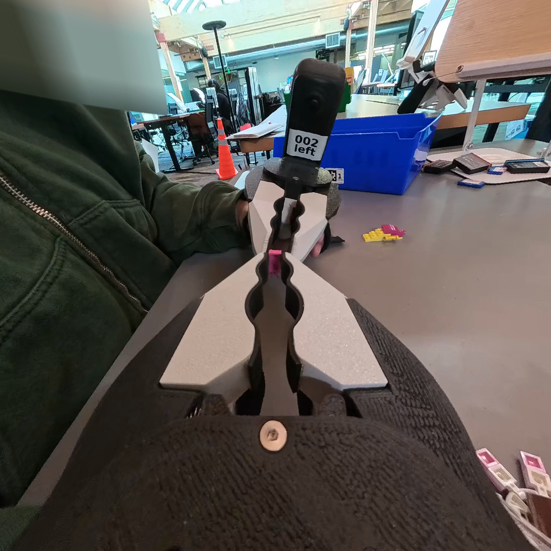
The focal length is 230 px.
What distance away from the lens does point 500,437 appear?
0.14 metres

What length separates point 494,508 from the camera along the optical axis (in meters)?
0.04

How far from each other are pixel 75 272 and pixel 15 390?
0.09m

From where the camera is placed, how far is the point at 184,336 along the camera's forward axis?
79mm

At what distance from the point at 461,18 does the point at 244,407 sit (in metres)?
0.76

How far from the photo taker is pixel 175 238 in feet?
1.10

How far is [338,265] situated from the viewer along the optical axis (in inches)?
11.28

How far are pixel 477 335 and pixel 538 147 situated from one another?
2.119 ft

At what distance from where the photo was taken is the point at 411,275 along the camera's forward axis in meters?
0.26

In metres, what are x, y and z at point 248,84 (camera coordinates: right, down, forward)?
(-0.167, -1.187, 1.435)

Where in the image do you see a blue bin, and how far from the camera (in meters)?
(372, 155), 0.402 meters

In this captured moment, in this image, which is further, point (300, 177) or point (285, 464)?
point (300, 177)

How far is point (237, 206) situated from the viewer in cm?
31.5

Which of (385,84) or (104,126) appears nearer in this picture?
(104,126)

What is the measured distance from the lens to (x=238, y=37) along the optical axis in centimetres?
492.3

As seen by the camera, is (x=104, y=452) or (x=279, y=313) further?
(x=279, y=313)

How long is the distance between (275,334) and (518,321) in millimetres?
207

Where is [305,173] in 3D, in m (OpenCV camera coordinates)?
(0.030, -0.104, 0.236)
